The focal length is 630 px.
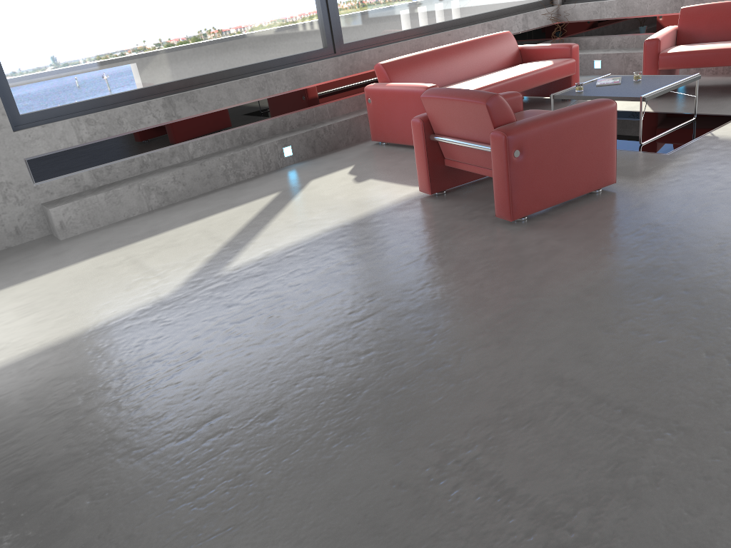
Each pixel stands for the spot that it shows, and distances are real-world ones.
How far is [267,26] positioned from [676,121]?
173 inches

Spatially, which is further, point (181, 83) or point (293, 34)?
point (293, 34)

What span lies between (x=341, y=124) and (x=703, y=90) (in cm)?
420

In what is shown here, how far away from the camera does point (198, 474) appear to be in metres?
2.51

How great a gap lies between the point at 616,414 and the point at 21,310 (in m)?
3.85

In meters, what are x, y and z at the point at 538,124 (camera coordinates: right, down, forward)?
(1.16, -1.00, 4.22)

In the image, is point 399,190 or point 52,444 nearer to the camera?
point 52,444

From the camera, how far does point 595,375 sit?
2702mm

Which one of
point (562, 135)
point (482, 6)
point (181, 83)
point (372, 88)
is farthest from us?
point (482, 6)

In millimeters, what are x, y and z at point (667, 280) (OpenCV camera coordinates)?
(1603, 36, 3358)

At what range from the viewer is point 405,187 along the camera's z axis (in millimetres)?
5608

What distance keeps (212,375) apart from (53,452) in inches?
30.4

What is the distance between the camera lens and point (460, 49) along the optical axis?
7604 mm

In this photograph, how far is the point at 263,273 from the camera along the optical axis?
4296 millimetres

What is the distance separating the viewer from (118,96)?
20.2 ft

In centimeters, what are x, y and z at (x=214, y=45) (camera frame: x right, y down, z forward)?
(-159, -241, 668)

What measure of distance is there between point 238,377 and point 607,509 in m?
1.80

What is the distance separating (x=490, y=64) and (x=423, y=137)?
3415mm

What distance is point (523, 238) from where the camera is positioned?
416 cm

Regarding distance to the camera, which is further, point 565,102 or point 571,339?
point 565,102

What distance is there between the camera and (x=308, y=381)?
9.84 feet

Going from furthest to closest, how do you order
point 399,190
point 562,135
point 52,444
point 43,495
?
point 399,190 > point 562,135 > point 52,444 > point 43,495

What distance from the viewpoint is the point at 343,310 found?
361 centimetres
